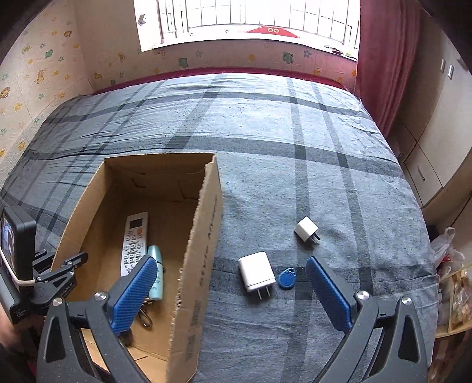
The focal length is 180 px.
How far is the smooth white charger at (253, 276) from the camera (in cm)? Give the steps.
Real span ≈ 4.4 cm
Edges: (242, 280), (273, 271)
Apparent span = √((273 − 242)² + (280 − 271)²) = 32 px
Distance = focal length × real span ÷ apparent span = 180 × 4.4 ÷ 32 = 24.8 cm
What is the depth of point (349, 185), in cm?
34.3
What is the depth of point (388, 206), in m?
0.300
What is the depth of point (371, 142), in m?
0.425
